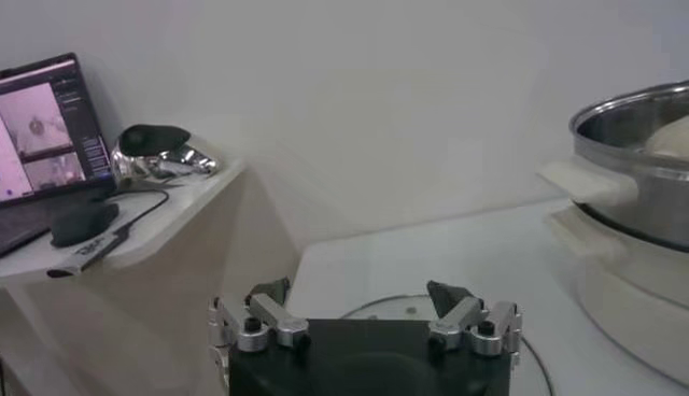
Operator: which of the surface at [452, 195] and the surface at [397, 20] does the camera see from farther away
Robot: the surface at [452, 195]
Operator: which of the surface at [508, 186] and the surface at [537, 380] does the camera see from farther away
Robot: the surface at [508, 186]
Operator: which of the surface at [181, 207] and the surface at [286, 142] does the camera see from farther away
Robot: the surface at [286, 142]
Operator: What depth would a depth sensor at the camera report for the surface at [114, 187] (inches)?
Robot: approx. 25.7 inches
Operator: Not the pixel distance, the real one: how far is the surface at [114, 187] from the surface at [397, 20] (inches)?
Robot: approx. 23.1 inches
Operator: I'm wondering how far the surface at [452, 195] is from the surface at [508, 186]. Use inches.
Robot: approx. 4.1 inches
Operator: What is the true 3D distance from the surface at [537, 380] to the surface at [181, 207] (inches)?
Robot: approx. 18.5 inches
